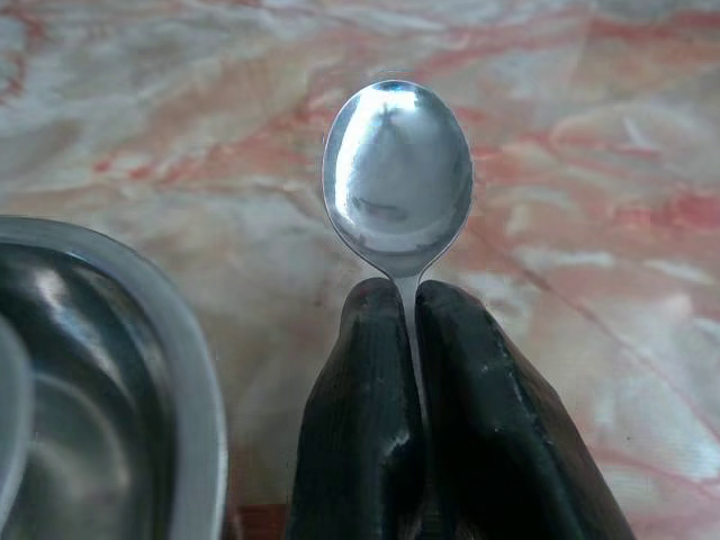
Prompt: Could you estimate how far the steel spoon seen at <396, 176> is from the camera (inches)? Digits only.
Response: 4.8

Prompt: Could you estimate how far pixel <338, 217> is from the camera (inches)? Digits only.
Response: 4.9

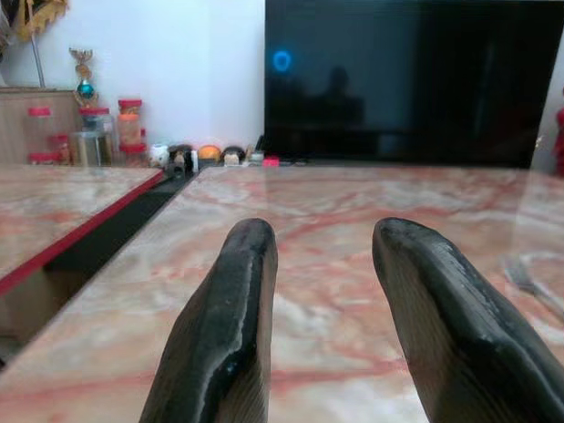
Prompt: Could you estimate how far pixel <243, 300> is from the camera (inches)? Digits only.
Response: 2.5

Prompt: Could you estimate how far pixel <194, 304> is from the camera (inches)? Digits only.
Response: 2.6

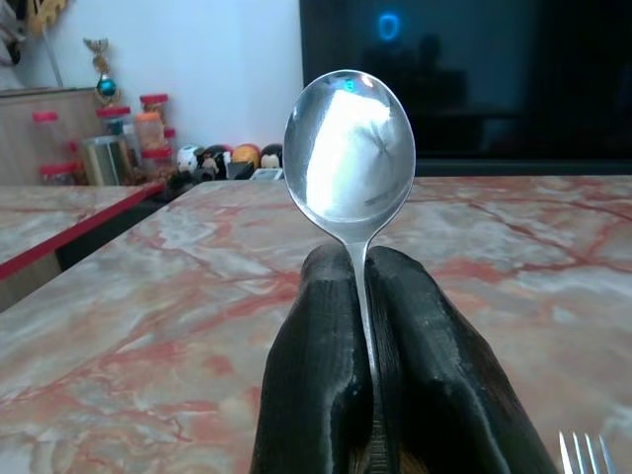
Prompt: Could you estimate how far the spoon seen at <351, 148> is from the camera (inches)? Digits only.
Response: 4.6

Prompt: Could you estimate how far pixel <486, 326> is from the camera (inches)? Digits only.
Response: 12.5

